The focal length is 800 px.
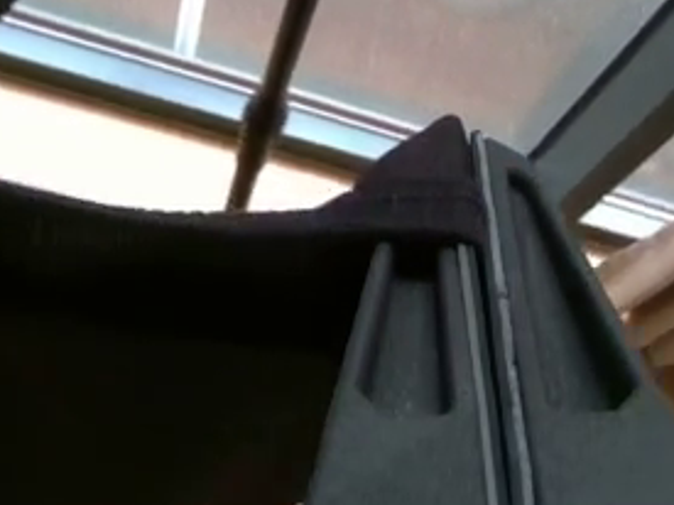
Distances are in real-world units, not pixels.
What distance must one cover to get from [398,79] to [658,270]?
0.55 meters

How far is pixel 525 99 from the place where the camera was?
1393 millimetres

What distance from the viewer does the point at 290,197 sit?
1.41 metres

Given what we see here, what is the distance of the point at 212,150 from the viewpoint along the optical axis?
1401 millimetres

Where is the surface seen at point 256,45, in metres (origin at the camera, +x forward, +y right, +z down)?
(1.373, -0.135, -0.360)

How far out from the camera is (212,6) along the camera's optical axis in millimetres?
1303

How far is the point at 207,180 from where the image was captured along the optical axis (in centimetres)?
137.6

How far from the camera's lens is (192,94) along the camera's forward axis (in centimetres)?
136.7

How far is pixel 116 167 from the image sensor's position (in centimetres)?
133.3

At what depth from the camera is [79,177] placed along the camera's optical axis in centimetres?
131.2

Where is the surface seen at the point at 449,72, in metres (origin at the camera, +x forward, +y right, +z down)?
(1.360, 0.199, -0.315)

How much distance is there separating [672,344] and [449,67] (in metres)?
0.60

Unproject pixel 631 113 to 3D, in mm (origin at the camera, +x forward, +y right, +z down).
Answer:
(1100, 422, -199)

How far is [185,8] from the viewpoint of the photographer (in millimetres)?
1317
